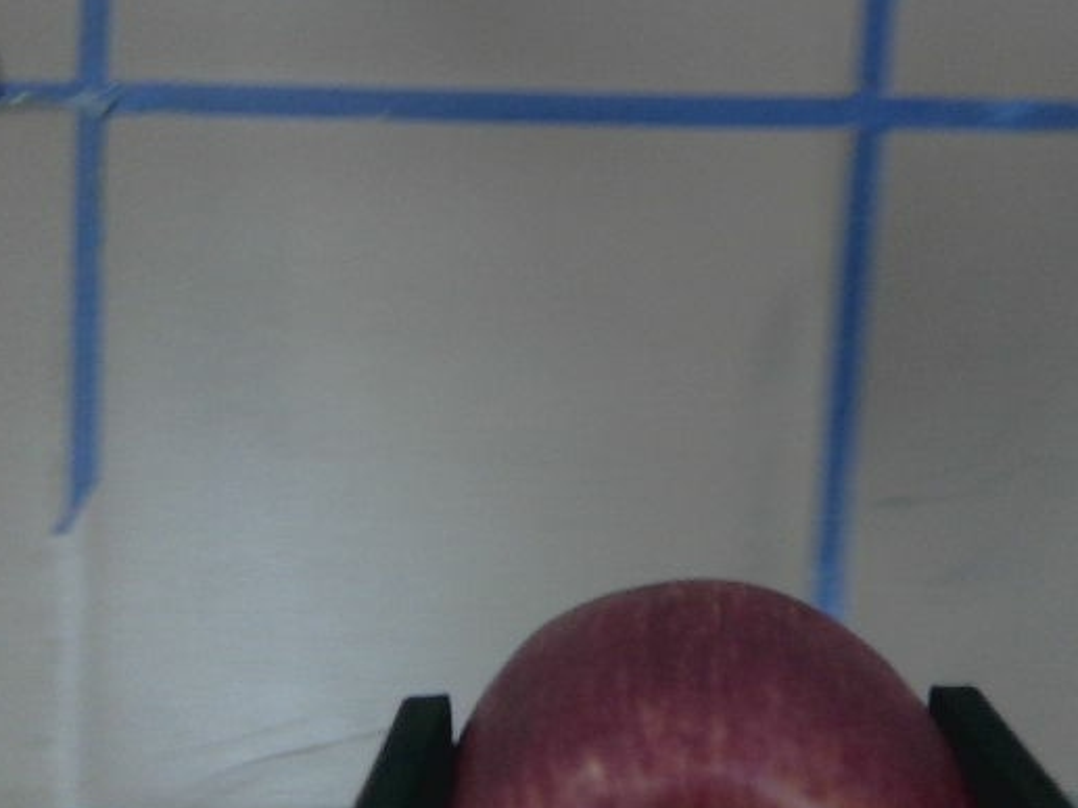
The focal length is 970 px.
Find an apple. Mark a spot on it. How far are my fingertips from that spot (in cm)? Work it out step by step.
Where the fingertips would meet: at (686, 732), depth ≈ 16.0 cm
Apple: at (700, 729), depth ≈ 13.0 cm
Ahead = object depth - fingertip depth = 13.0 - 16.0 = -3.0 cm
Right of the fingertips ≈ 0.0 cm
Down from the fingertips ≈ -1.1 cm
Total distance = √(ahead² + right² + down²) = √((-3.0)² + 0.0² + (-1.1)²) = 3.2 cm
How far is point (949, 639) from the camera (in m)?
0.309
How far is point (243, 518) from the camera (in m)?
0.313
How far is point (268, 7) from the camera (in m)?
0.299
